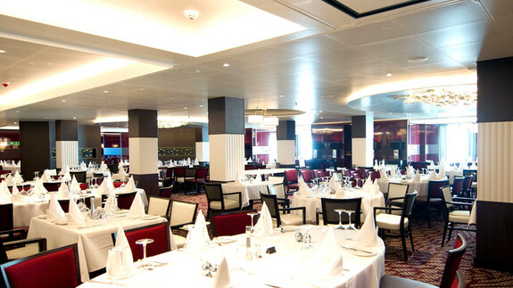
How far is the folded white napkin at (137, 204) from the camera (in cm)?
375.0
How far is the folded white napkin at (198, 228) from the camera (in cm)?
246.3
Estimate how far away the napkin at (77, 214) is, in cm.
336.0
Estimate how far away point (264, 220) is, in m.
2.723
